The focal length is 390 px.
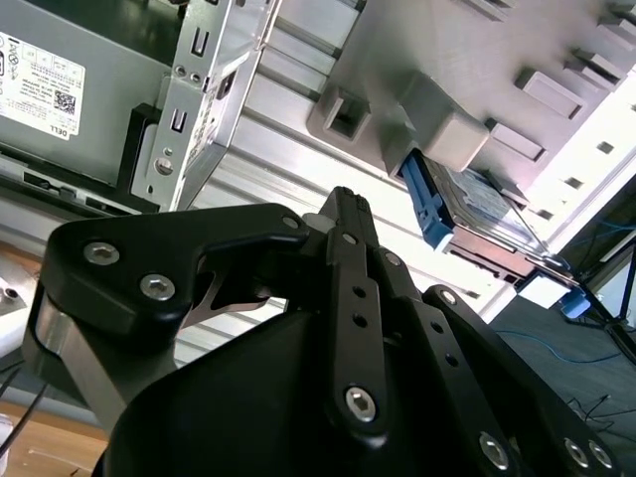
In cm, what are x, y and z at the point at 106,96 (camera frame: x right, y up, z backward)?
(-10.6, 7.0, -19.7)

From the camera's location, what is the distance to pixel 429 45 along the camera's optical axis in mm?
315

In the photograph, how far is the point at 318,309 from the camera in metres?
0.096

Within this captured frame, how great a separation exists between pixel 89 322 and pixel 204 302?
30 mm

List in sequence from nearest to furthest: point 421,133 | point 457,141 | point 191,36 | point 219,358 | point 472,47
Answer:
point 219,358 → point 191,36 → point 457,141 → point 421,133 → point 472,47

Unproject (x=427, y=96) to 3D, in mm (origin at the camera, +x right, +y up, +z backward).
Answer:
(78, 98, -275)

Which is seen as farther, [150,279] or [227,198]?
[227,198]

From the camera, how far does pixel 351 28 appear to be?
31.6 cm

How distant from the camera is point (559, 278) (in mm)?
249

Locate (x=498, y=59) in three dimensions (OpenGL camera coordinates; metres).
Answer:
(0.148, 0.144, -0.318)

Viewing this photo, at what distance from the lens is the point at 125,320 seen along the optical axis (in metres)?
0.069

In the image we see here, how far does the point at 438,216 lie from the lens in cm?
23.9

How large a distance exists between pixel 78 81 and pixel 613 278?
153.2cm

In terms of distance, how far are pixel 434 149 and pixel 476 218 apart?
0.062 metres

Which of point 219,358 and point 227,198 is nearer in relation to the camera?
point 219,358

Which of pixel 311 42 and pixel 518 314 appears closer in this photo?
pixel 311 42

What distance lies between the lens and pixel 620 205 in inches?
49.48

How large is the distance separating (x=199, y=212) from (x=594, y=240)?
1.569 m

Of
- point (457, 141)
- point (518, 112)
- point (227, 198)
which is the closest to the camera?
point (457, 141)

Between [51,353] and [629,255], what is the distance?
1539mm

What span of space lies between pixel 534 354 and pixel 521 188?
155.8cm

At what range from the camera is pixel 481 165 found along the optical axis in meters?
0.365

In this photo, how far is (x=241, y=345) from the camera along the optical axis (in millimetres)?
75
